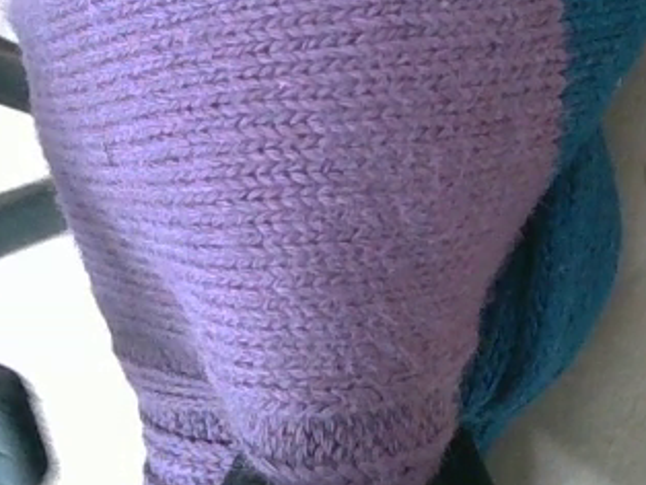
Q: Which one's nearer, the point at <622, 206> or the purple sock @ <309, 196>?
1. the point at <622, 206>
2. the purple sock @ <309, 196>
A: 2
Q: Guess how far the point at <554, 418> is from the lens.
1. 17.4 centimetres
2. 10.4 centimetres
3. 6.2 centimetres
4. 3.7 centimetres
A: 2
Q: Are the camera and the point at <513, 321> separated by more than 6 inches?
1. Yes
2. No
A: 2
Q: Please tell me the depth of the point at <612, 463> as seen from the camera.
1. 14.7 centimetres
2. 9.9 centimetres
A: 2
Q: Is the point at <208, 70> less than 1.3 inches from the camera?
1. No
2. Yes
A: 1
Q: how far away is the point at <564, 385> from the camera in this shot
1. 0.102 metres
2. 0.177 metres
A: 1
